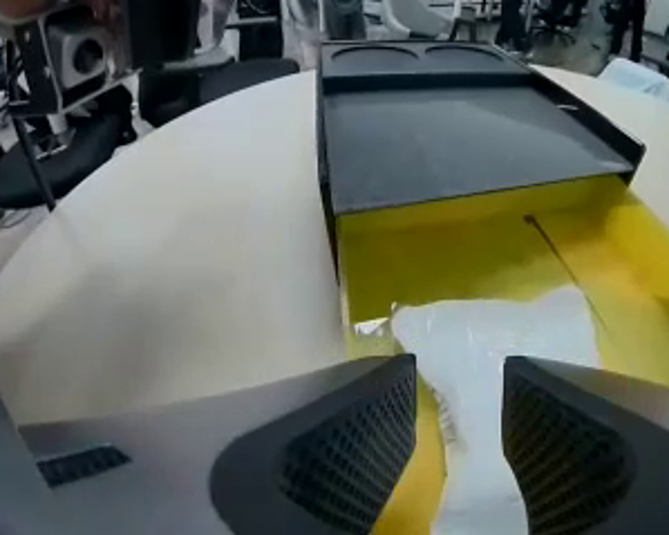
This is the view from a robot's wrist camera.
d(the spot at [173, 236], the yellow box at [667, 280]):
0.341 meters
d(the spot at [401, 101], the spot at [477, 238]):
0.123 meters
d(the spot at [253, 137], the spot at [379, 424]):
0.331 meters
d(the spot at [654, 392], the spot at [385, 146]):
0.183 meters
